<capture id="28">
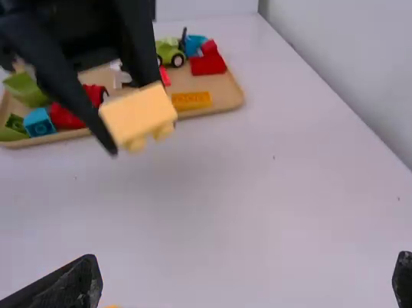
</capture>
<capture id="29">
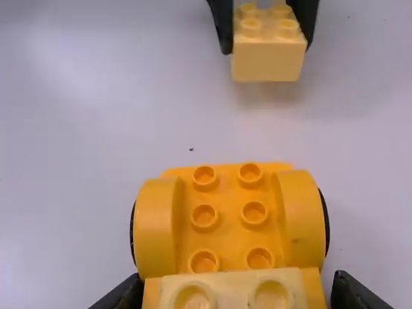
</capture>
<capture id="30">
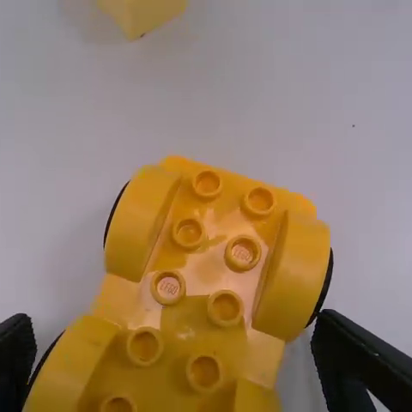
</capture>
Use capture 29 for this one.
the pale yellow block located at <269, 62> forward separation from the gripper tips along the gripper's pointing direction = 7.3cm
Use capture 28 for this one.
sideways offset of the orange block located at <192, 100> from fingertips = Left: 8.7cm
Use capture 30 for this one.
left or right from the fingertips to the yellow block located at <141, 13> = Left
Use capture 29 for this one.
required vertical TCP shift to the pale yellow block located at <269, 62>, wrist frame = Up: 6.4cm
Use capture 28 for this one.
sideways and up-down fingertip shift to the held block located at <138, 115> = Left: 5.5cm; up: 2.7cm
